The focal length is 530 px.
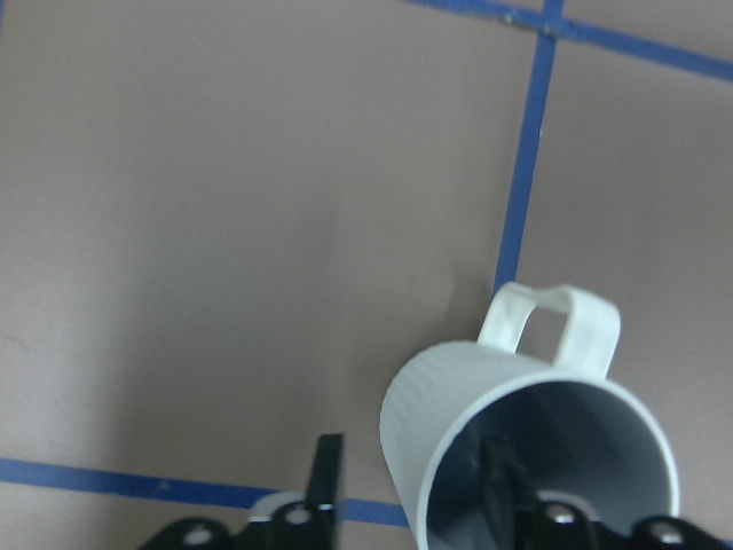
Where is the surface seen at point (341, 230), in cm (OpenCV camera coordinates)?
(-1.3, -2.1, 24.3)

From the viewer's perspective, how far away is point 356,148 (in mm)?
243

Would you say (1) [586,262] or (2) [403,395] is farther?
(1) [586,262]

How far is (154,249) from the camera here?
233 millimetres

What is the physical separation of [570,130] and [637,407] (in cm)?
14.4

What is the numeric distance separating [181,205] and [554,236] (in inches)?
6.86

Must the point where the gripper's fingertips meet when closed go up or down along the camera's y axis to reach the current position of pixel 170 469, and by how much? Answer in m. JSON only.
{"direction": "down", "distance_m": 0.028}

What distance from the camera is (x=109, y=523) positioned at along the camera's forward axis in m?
0.233

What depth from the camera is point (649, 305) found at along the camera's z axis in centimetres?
26.4

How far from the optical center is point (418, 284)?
9.78 inches

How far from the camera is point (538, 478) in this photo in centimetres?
22.3

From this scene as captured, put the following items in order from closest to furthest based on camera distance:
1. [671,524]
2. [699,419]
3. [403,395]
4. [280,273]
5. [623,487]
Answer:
[671,524] → [623,487] → [403,395] → [280,273] → [699,419]

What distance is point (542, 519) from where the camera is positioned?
11.0 cm

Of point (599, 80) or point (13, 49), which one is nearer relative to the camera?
point (13, 49)

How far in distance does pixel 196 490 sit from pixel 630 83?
0.281 m

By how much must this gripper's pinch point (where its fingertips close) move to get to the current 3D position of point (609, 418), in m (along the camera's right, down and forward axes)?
(0.071, -0.008, 0.025)

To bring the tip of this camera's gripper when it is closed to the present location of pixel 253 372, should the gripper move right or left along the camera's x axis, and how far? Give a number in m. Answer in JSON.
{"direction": "left", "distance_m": 0.065}

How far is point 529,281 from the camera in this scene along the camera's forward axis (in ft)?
0.839

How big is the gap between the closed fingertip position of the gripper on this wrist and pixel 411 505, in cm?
1.2

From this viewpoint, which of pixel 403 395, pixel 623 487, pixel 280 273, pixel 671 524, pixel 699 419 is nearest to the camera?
pixel 671 524

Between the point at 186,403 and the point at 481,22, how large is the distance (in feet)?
0.727

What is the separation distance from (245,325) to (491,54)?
0.170 m

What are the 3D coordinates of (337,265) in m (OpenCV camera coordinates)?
(-0.015, -0.005, 0.243)

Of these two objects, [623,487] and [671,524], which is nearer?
[671,524]

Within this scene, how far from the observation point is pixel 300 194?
24.0 cm

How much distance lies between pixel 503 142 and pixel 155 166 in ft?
0.522

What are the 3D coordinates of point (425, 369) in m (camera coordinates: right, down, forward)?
(0.022, 0.037, 0.213)
